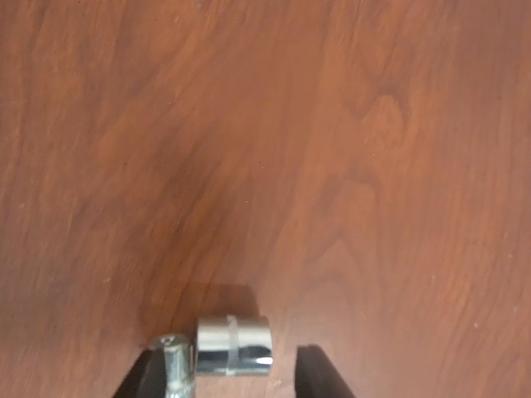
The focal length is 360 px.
am I lined up on the stubby socket seen at (234, 346) to within 1 inch
(Y/N)
Y
Looking down the gripper's axis, how far ahead of the tips is the stubby socket seen at (234, 346)? [inches]
0.5 inches
